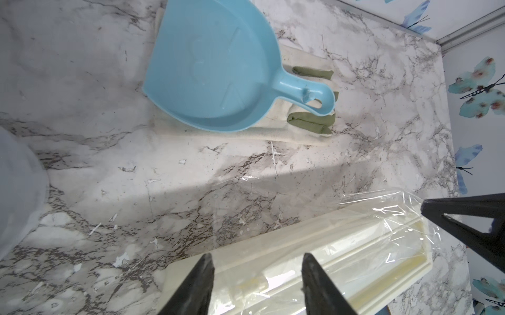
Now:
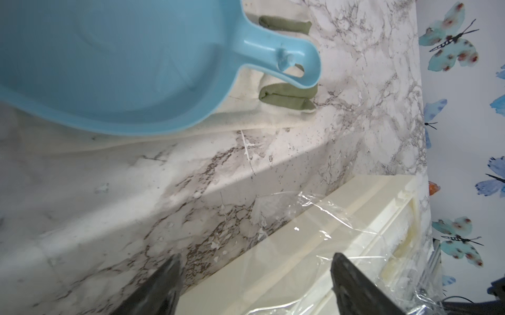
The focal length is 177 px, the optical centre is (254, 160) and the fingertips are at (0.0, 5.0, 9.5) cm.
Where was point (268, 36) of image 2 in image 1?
[297, 80]
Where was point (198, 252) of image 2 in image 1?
[230, 222]
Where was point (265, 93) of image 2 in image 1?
[292, 117]
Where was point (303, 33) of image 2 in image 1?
[326, 78]
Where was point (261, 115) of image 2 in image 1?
[287, 133]
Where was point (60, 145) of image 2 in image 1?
[169, 132]
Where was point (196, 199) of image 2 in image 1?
[234, 183]
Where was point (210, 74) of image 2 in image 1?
[255, 101]
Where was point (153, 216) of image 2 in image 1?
[206, 187]
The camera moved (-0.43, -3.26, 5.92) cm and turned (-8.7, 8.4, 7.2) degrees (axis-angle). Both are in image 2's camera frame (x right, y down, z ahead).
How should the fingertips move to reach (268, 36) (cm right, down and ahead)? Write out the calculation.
Match in image 1: (297, 80)
Lens distortion: small
Without the rotation = (297, 80) rotated by (8.7, -8.4, -7.2) degrees = (260, 44)
Shift in x = 260 − 268 = -8 px, too small to triangulate
Depth by eye ≈ 13.7 cm
Right of the camera ≈ 1.1 cm
Down from the camera ≈ -9.1 cm
Offset = (right, down, depth) − fingertips = (1.1, -9.1, 13.7) − (0.0, 5.0, 9.5) = (1.1, -14.1, 4.2) cm
Would closing now pinch that exact spot? no
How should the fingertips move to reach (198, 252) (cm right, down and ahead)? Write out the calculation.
Match in image 1: (230, 222)
Lens distortion: small
Without the rotation = (230, 222) rotated by (8.7, -8.4, -7.2) degrees = (211, 198)
Shift in y = 198 − 252 = -54 px
Pixels from centre = 198 − 160 = 38 px
Depth = (focal length × move down − pixels from centre × move ahead) / shift = (177 × (-3.26) − 38 × 5.92) / (-54) = (-577.02 − 224.96) / (-54) = -801.98 / (-54) = 14.9 cm
Right of the camera ≈ -4.7 cm
Down from the camera ≈ 7.2 cm
Offset = (right, down, depth) − fingertips = (-4.7, 7.2, 14.9) − (0.0, 5.0, 9.5) = (-4.7, 2.2, 5.4) cm
Would closing now pinch that exact spot? no
